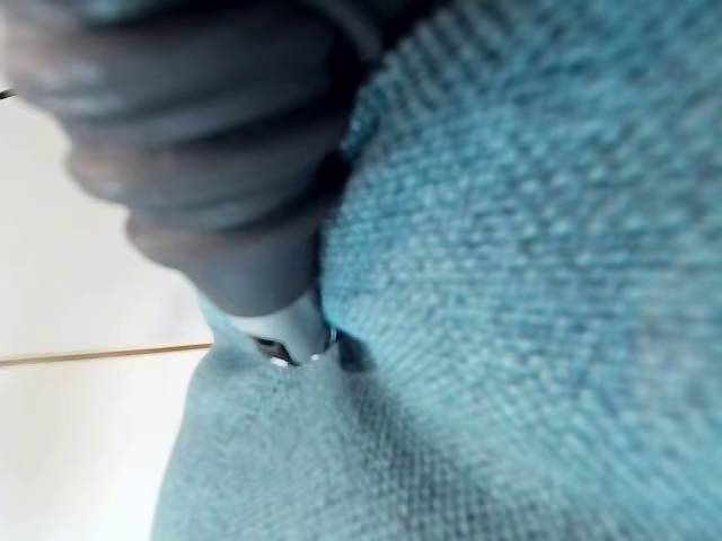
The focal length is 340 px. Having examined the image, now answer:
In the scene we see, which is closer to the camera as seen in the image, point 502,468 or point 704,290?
point 704,290

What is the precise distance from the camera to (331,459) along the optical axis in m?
0.085

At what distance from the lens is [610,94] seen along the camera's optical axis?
0.044 meters

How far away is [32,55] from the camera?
45 millimetres

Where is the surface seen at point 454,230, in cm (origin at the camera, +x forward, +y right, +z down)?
(6.0, 1.8, -1.0)

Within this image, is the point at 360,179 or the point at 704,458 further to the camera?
the point at 360,179

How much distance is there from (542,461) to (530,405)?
0.042 feet

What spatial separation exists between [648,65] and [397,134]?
35 mm

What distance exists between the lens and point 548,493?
64 mm

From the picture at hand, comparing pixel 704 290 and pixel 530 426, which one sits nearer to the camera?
pixel 704 290

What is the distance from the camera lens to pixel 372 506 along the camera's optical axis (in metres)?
0.076

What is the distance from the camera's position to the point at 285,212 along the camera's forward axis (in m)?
0.067

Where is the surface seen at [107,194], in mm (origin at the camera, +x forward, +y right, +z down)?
(59, -43, -16)

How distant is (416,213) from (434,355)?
0.030m

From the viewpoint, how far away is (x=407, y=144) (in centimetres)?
6.1

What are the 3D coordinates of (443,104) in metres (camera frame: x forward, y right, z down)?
(0.056, 0.015, -0.030)

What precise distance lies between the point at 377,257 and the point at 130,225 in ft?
0.168

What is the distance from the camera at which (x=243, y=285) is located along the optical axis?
78mm

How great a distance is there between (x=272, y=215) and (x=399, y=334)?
0.123ft

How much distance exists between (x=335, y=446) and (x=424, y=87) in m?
0.082

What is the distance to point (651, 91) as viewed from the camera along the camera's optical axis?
0.137ft
